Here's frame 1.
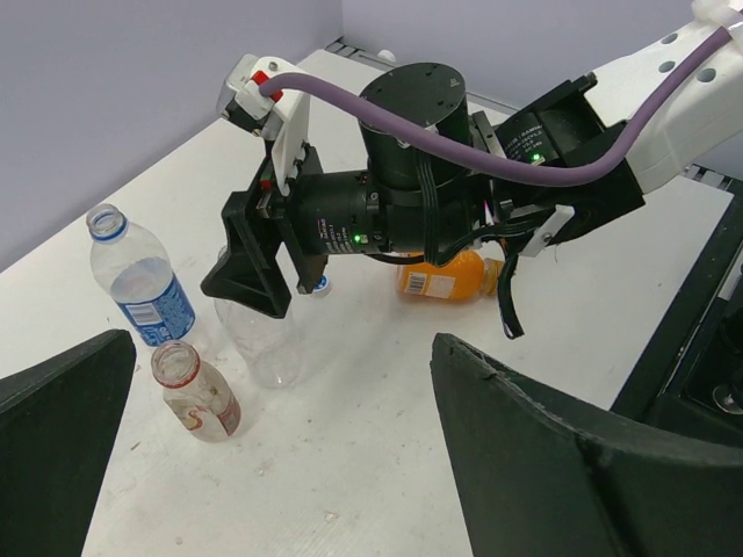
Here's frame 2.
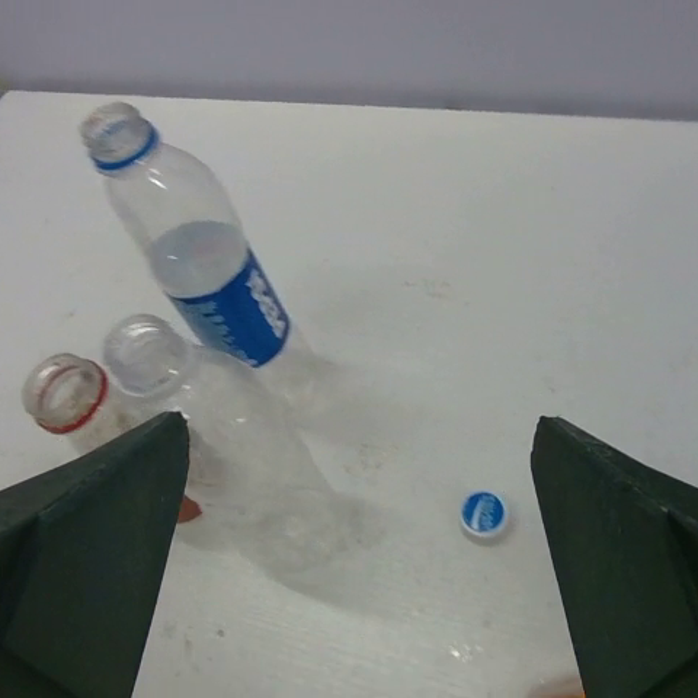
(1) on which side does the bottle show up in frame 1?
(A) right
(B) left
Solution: B
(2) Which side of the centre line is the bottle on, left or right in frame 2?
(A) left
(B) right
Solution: A
